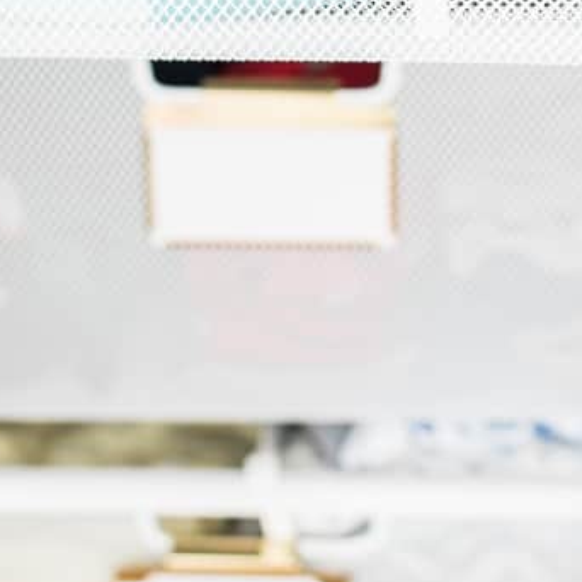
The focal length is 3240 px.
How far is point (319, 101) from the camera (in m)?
1.11
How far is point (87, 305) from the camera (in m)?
1.16
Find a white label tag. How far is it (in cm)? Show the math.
Location: (269, 184)
Opposite edges: (150, 182), (392, 186)
Size in the image = √((392 - 150)² + (186 - 182)²) = 242 px
Actual size ≈ 8.4 cm
Depth = focal length × actual size / size in the image = 3240 × 8.4 / 242 = 112.5 cm
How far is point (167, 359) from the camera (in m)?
1.18
